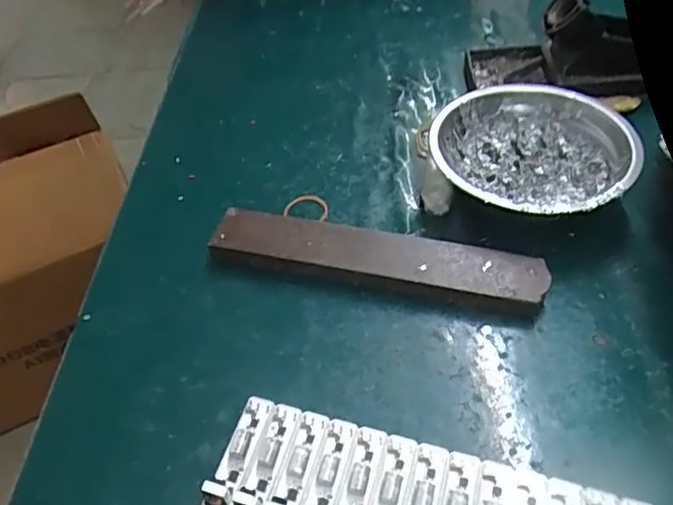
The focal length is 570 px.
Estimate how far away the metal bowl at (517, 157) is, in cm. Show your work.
Edge pixels: (415, 146), (643, 146)
Physical size ≈ 15.4 cm
Size in the image = 643 - 415 = 228 px
Depth = focal length * physical size / size in the image = 570 * 15.4 / 228 = 38.5 cm
